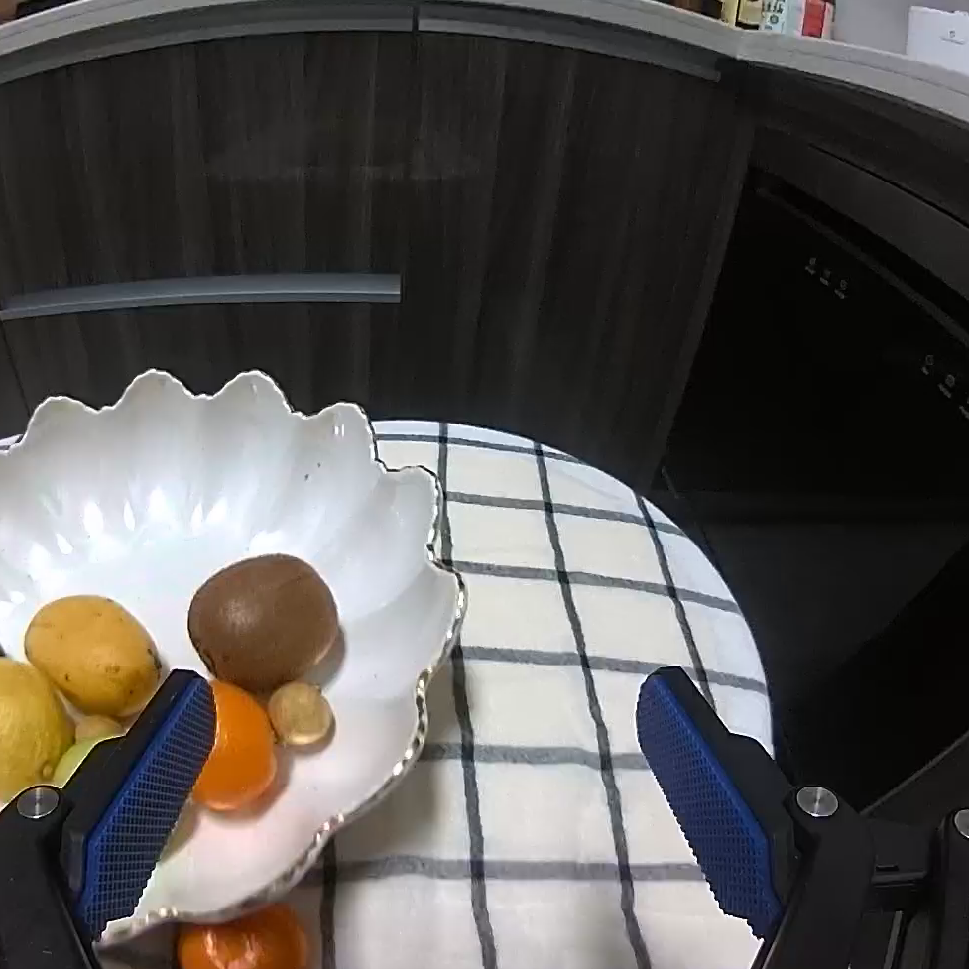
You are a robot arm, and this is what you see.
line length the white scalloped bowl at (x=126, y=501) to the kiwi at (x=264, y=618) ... 146 mm.
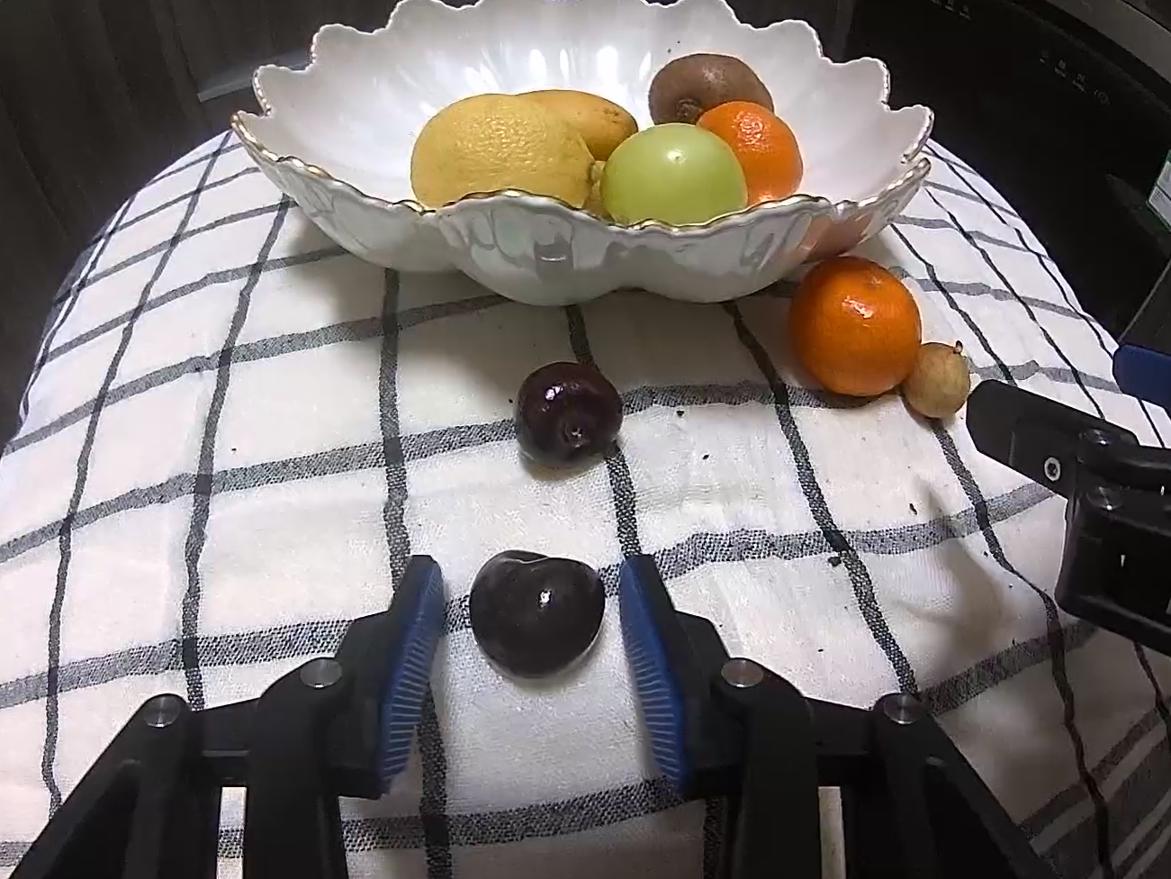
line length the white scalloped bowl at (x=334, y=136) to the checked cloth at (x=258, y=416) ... 139 mm.
